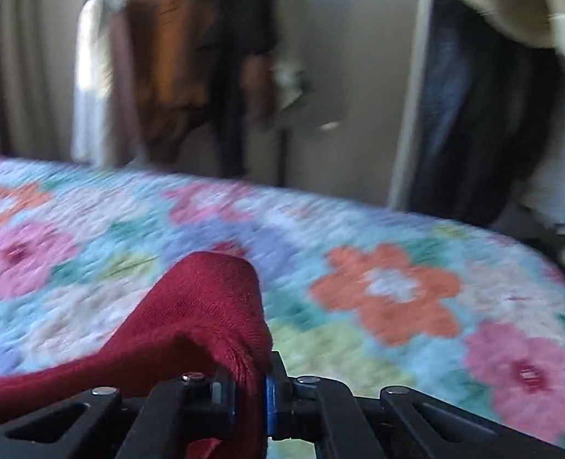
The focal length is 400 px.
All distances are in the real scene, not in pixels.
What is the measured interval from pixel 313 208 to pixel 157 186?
24.3 cm

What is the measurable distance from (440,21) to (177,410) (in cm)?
88.1

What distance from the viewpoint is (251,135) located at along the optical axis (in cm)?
88.9

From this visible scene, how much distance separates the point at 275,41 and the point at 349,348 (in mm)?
621

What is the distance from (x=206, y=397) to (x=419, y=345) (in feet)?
1.011

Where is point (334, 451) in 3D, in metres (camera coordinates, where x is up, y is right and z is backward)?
(-0.037, 0.009, -0.062)

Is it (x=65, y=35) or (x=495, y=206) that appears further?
(x=65, y=35)

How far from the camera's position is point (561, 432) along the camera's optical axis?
0.863 ft

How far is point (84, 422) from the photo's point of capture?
0.216 ft

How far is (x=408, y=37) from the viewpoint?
993 millimetres

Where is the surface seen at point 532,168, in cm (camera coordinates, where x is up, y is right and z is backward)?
(15.4, 57.7, -80.7)

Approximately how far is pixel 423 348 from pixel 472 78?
60.1 cm

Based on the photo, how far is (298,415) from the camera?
0.287 feet

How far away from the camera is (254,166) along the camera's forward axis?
925mm

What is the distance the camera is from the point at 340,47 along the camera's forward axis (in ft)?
3.409

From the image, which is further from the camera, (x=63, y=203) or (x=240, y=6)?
(x=240, y=6)

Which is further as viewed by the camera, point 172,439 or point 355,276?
point 355,276

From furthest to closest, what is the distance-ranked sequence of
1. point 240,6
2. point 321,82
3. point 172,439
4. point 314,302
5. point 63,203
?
point 321,82 → point 240,6 → point 63,203 → point 314,302 → point 172,439

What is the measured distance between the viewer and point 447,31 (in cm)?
72.1

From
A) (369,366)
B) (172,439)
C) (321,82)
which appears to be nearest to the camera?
(172,439)

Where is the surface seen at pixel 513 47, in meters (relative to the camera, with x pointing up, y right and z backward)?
(0.375, 0.468, -0.668)

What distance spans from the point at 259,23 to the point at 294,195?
366 millimetres

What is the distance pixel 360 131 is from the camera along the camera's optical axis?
44.85 inches
